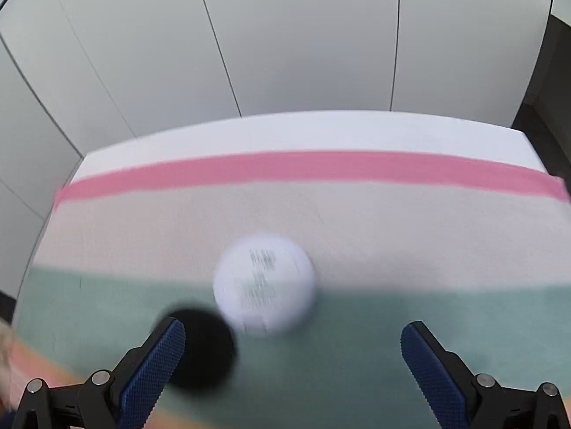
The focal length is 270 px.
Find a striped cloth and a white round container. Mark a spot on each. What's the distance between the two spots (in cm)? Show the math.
Striped cloth: at (442, 301), depth ~ 14.6 cm
White round container: at (265, 283), depth ~ 15.2 cm
Offset in the image plane ~ 10.9 cm
Depth offset = 15.2 - 14.6 = 0.6 cm
Straight-line distance = sqrt(offset in the image plane**2 + depth offset**2) = sqrt(10.9**2 + 0.6**2) = 10.9 cm
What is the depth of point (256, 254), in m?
0.16
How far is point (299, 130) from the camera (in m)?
0.23
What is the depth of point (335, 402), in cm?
12.9
